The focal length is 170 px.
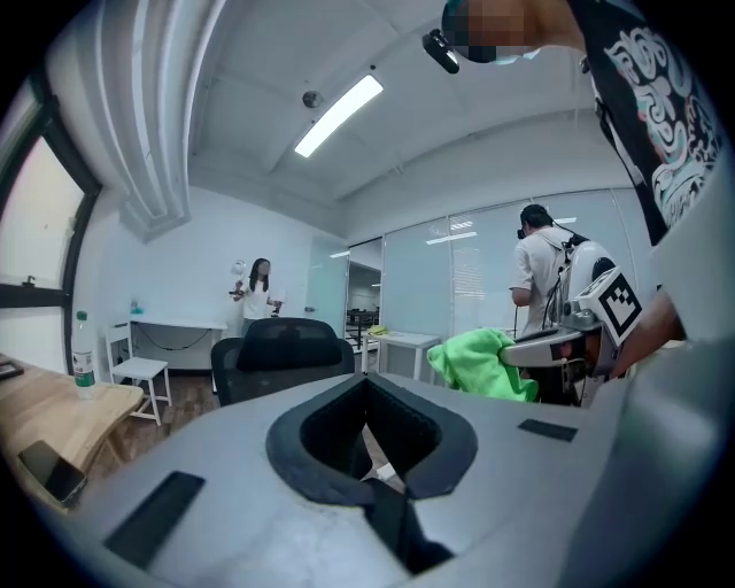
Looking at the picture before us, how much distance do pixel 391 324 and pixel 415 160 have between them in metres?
2.83

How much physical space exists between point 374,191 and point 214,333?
135.78 inches

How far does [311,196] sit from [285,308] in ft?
6.92

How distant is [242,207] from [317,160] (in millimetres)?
1417

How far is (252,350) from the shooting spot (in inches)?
18.64

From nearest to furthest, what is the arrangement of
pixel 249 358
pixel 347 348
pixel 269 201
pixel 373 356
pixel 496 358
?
pixel 496 358 → pixel 249 358 → pixel 347 348 → pixel 269 201 → pixel 373 356

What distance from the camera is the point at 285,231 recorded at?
8.540 ft

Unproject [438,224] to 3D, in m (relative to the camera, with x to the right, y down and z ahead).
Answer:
(1.045, -0.945, 2.279)

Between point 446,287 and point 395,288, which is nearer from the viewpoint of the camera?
point 446,287

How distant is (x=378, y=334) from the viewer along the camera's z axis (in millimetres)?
2084

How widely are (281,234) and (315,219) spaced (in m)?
0.75

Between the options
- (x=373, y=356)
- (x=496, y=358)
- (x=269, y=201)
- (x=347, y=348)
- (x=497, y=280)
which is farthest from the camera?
(x=373, y=356)

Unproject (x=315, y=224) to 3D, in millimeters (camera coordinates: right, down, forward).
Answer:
(-919, -1224, 3028)

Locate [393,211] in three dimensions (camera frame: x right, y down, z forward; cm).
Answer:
(48.6, -135.1, 279.8)

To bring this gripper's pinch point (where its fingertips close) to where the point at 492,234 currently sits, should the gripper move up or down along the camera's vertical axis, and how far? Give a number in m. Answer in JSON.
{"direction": "up", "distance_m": 0.733}

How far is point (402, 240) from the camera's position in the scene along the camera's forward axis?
2.67 meters

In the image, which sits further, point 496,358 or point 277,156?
point 277,156

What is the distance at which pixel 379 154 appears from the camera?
2330mm

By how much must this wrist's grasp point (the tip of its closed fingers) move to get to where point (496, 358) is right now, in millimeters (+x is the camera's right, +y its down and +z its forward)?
(153, 31, 64)

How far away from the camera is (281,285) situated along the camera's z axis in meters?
2.54

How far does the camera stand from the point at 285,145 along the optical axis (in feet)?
6.37

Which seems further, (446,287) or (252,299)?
(446,287)

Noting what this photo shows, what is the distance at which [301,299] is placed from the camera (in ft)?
9.11

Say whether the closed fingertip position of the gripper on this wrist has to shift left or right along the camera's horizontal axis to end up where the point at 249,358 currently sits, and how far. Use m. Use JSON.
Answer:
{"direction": "left", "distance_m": 0.371}

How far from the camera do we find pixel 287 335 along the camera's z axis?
0.56 m

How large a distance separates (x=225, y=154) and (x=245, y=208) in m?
1.00

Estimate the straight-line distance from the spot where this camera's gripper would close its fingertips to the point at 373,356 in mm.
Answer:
3305
